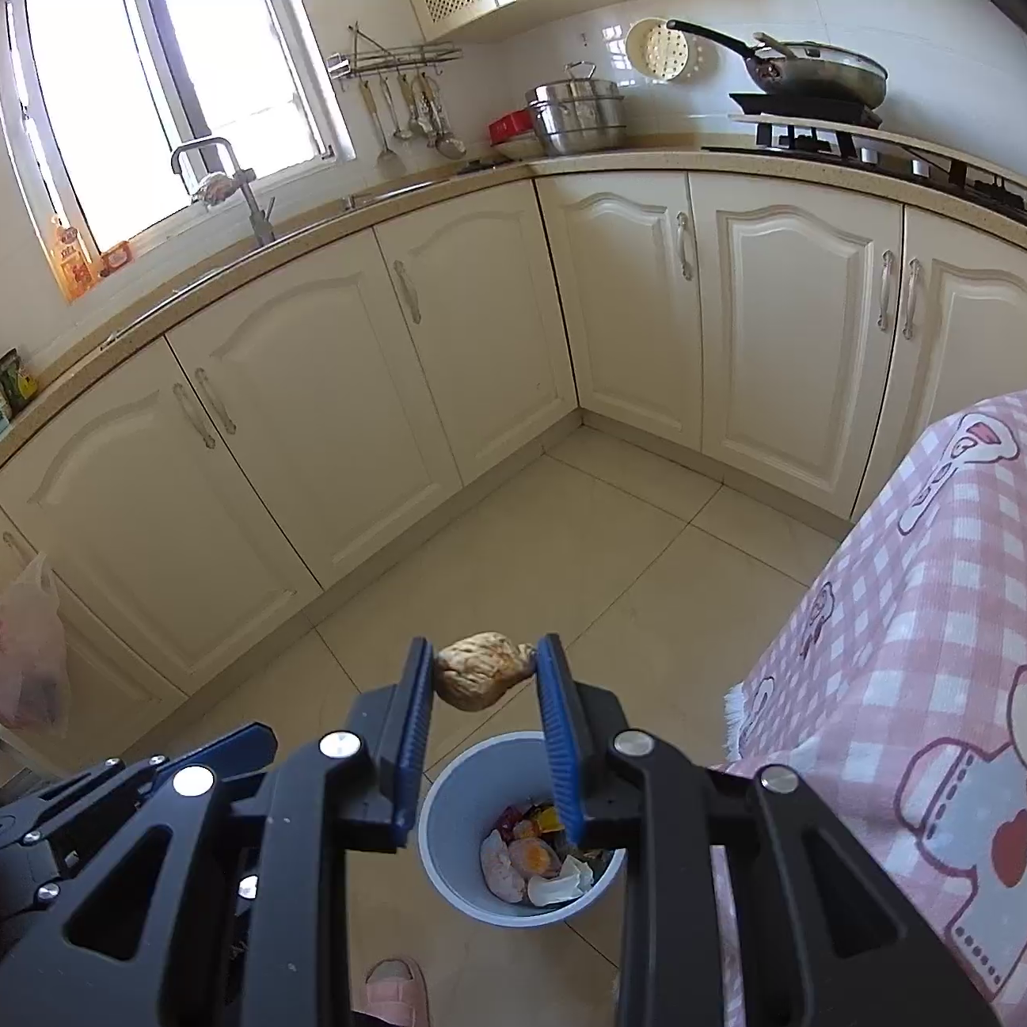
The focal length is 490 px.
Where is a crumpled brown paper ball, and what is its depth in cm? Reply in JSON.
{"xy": [483, 670], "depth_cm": 12.0}
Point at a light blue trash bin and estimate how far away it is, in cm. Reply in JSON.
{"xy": [453, 863], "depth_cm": 52.9}
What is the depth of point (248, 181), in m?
0.901
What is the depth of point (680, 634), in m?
0.890
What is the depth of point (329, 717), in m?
0.945
